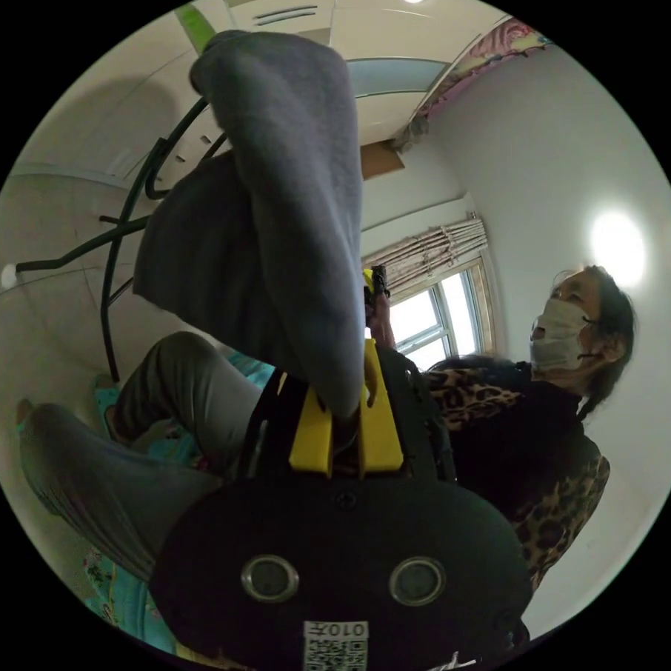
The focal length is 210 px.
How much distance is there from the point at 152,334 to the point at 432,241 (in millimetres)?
2944

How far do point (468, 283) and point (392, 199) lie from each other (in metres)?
1.868

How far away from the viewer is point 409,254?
2365 millimetres

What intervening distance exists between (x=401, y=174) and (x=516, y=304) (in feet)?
8.390

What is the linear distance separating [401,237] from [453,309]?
164.8 centimetres

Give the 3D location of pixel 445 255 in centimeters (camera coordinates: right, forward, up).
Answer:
(146.6, 244.5, 107.1)

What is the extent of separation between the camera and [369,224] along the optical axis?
2.528 m

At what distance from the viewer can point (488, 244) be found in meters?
2.503

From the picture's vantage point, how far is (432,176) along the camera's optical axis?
234.0 centimetres

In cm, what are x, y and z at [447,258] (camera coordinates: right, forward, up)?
(150.9, 246.4, 105.1)

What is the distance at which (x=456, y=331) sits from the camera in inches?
134.74

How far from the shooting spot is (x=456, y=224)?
2.377m

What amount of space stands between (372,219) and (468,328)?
2.608 metres

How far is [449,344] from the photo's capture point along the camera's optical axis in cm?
342.4

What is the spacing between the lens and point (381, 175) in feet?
7.644

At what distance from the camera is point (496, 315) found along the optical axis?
2985 millimetres

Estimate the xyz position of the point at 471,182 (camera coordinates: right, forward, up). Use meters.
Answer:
(1.935, 2.114, 2.207)

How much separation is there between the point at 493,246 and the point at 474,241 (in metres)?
0.391
